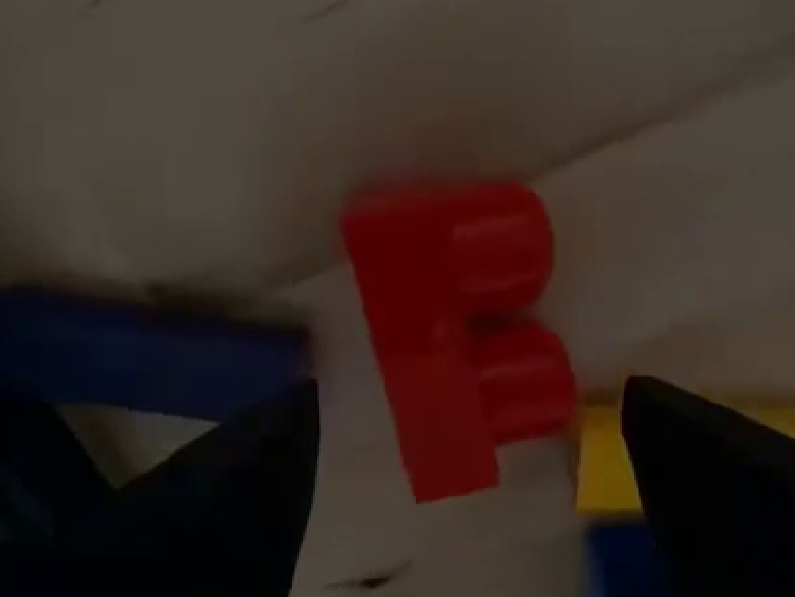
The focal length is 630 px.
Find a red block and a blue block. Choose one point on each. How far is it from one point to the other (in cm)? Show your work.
Red block: pixel (448, 244), depth: about 12.6 cm
Blue block: pixel (76, 351), depth: about 15.1 cm
Offset in the image plane: about 9.2 cm
Depth offset = 15.1 - 12.6 = 2.5 cm
Straight-line distance = sqrt(offset in the image plane^2 + depth offset^2) = sqrt(9.2^2 + 2.5^2) = 9.5 cm
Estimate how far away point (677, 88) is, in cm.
13.5
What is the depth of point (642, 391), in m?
0.098
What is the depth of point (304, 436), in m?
0.093
